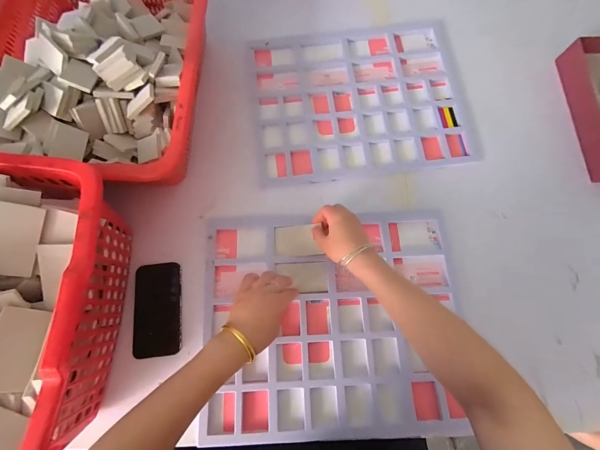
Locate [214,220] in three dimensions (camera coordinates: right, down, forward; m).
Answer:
(-0.155, -0.008, 0.516)

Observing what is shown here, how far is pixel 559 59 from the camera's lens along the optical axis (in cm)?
61.1

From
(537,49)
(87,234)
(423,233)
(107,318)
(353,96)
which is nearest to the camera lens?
(87,234)

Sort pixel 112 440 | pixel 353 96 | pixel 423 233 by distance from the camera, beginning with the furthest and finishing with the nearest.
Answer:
pixel 353 96 → pixel 423 233 → pixel 112 440

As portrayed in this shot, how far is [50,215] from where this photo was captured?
0.354 meters

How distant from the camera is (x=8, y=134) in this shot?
0.412 meters

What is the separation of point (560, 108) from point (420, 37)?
33.6cm

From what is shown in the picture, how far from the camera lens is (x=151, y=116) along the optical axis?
1.522 feet

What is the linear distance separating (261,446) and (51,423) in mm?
261

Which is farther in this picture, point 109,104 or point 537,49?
point 537,49

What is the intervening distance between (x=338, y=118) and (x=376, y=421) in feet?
1.753

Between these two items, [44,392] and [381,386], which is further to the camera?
[381,386]

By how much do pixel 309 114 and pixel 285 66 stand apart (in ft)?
0.437

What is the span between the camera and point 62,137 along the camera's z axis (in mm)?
423

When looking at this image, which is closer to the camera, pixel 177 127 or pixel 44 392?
pixel 44 392

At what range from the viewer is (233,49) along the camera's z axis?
0.651 m

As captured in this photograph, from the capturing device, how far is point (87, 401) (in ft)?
1.294

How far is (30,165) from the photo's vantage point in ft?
1.177

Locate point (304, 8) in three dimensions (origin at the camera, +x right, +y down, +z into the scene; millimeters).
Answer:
(10, -489, 639)

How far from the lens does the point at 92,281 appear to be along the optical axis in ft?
1.240

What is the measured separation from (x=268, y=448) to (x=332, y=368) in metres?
0.140

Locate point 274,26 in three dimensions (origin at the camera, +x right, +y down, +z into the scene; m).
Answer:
(-0.058, -0.461, 0.660)

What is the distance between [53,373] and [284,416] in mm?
306
